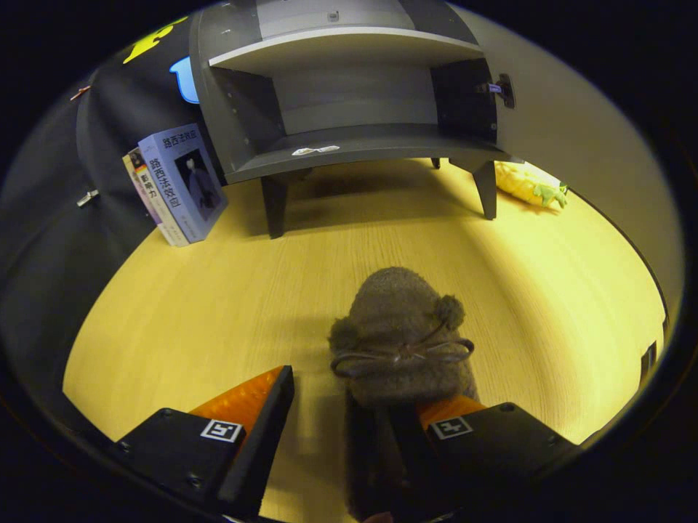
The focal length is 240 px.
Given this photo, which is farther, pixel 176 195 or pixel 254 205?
pixel 254 205

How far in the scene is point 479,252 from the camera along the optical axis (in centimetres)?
26.3

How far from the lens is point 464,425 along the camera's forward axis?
59mm

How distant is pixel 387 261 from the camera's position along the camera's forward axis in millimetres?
272

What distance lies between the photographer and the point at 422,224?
318 millimetres

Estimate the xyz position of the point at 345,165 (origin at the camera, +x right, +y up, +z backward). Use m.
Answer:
(-0.008, 0.269, -0.541)

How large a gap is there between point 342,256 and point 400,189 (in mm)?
213

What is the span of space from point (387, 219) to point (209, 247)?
30.0 cm

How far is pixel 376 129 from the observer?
14.52 inches

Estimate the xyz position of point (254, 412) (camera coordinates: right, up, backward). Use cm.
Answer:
(-4.3, -8.0, -8.3)

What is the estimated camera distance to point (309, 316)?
0.23 m

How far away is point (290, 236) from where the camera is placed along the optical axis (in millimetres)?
341

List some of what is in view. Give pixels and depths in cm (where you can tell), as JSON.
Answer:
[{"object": "wooden floor", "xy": [216, 305], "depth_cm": 25.7}, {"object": "shoe cabinet", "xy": [346, 102], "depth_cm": 42.7}, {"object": "fuzzy slipper", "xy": [402, 338]}]

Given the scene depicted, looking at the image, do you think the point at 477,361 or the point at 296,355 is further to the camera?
the point at 296,355

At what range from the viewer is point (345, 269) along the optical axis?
27.3 cm

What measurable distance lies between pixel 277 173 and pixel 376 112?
1.090 ft

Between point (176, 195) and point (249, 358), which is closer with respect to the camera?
point (249, 358)

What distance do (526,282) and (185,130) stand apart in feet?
2.01
